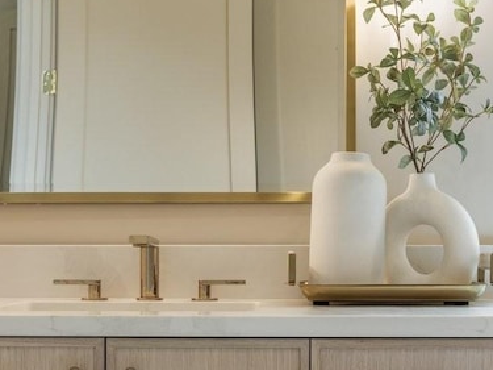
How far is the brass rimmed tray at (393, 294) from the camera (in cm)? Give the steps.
Opposite edges: (301, 292), (481, 293)
Real size ≈ 31.3 cm
Apparent size = √((481 - 301)² + (293 - 292)²) = 180 px
Focal length ≈ 970 px
Distance = focal length · real size / apparent size = 970 · 31.3 / 180 = 168.7 cm
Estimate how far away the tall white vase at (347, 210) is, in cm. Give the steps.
Opposite edges: (350, 152), (345, 284)
Real size ≈ 24.0 cm
Apparent size = √((350 - 345)² + (284 - 152)²) = 132 px
Distance = focal length · real size / apparent size = 970 · 24.0 / 132 = 176.4 cm
